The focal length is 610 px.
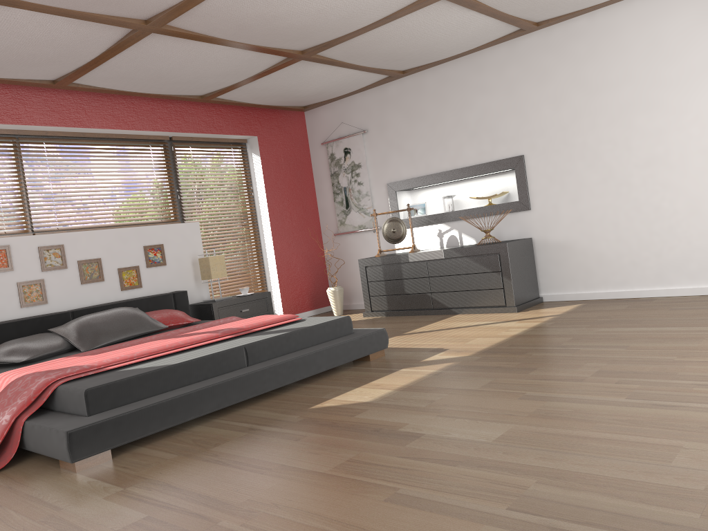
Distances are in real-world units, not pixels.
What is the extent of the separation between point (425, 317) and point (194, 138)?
3.00m

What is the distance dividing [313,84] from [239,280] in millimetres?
2242

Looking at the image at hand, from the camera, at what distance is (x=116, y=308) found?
469 cm

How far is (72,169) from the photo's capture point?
5470 millimetres

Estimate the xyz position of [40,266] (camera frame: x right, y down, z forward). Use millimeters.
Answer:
(-2492, 8, 4873)

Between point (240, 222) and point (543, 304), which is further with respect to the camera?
point (240, 222)

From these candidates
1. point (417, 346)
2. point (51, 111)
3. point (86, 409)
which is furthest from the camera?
point (51, 111)

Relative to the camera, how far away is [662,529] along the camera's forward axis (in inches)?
59.3

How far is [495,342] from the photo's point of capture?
410cm

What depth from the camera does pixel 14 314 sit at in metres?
4.70

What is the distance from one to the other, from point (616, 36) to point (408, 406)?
12.5ft

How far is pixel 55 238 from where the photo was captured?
498 centimetres

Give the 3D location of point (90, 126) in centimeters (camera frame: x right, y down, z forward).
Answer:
(-231, -122, 538)

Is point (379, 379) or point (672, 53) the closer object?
point (379, 379)

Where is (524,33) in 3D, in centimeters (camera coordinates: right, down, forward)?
(146, -199, 526)

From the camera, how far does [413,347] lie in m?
4.34

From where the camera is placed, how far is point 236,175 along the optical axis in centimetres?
685

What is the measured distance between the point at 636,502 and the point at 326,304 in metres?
5.87

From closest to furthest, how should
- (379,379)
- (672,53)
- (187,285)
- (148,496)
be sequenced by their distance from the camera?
(148,496)
(379,379)
(672,53)
(187,285)

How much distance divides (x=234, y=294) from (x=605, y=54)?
14.1 ft

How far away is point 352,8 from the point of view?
4075 millimetres

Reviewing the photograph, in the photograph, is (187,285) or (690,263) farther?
(187,285)

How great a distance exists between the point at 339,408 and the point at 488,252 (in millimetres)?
2810
